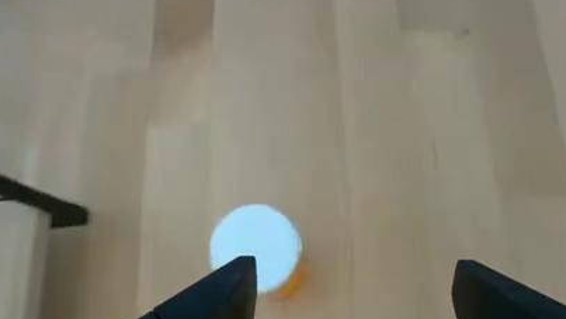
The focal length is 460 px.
sideways move to the white cap (cm; positive means left): +4
forward reach from the jaw tips to the white cap (cm): 11
